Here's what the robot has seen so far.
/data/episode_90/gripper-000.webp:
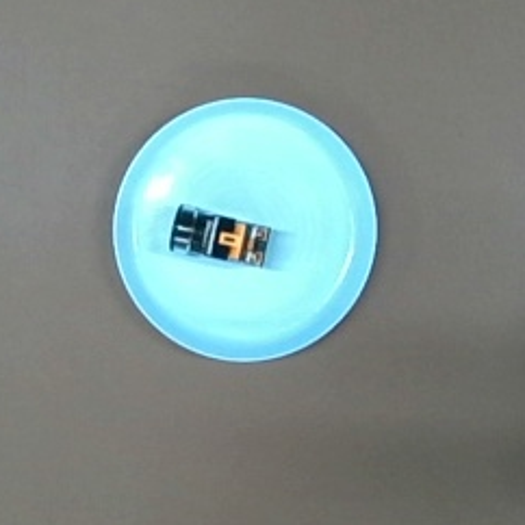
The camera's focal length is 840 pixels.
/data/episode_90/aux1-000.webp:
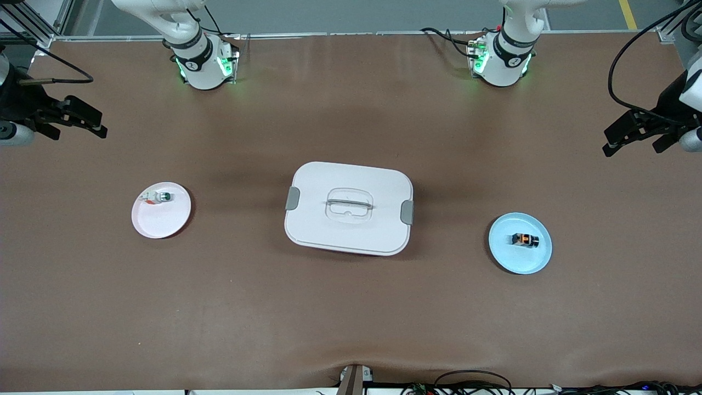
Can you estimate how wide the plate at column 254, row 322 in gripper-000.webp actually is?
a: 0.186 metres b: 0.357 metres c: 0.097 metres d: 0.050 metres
a
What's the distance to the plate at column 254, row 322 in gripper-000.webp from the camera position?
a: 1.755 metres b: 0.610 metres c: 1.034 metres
b
